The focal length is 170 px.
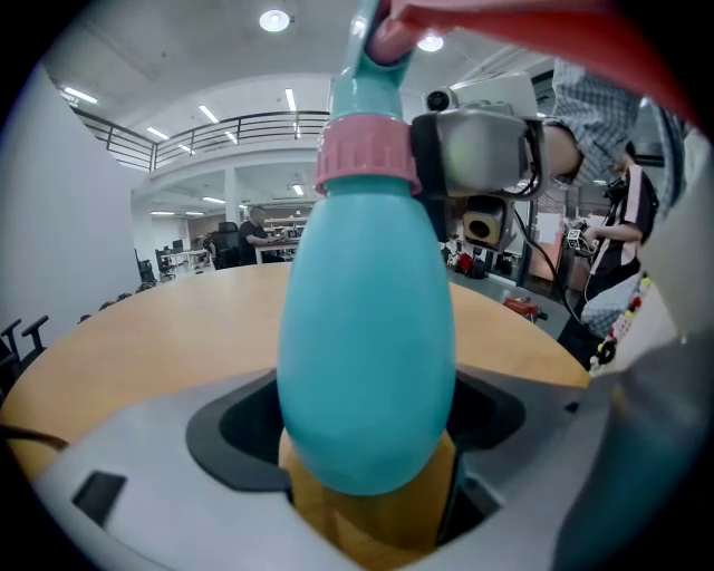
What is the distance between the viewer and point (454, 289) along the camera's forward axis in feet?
1.260

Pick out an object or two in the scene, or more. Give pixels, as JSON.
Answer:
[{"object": "pink collar", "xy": [366, 155]}]
